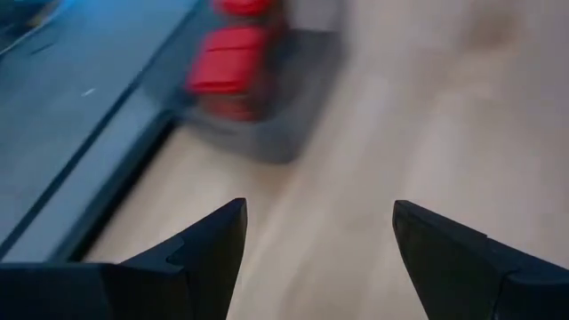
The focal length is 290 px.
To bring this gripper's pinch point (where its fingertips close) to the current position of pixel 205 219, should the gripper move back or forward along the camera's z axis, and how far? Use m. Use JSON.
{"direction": "back", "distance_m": 0.024}

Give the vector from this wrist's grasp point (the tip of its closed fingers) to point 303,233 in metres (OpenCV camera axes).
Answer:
(0.004, 0.040, 0.134)

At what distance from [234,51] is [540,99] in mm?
270

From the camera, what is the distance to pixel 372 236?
0.757 ft

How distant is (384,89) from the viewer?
0.951 feet

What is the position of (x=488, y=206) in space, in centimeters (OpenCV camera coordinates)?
(15.8, 3.4, 22.3)

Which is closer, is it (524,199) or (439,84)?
(524,199)

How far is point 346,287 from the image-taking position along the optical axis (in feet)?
0.717

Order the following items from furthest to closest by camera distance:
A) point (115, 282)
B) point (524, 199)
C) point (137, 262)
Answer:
point (524, 199)
point (137, 262)
point (115, 282)

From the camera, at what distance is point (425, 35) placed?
1.018 feet

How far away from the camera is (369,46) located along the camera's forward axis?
319 mm

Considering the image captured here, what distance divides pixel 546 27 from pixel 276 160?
0.984ft

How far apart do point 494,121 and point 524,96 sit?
39 mm

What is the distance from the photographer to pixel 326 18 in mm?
347

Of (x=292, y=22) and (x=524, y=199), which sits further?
(x=292, y=22)

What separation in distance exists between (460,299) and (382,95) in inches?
9.67

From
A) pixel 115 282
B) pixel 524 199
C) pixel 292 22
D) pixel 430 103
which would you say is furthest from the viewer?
pixel 292 22

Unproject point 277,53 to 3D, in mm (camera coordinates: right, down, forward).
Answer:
(-10, -118, 311)

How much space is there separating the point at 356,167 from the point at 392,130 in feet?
0.167

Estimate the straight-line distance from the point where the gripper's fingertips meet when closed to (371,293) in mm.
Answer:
140

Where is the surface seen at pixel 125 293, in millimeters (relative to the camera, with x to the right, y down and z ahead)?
(-23, 19, 41)

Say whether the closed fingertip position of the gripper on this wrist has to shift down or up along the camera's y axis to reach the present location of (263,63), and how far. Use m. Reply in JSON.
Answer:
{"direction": "up", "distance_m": 0.108}

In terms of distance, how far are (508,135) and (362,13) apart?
0.210 meters

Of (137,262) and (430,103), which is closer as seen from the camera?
(137,262)

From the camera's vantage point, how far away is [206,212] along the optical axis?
268 mm

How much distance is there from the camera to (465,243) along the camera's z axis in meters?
0.070

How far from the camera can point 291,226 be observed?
24.7cm
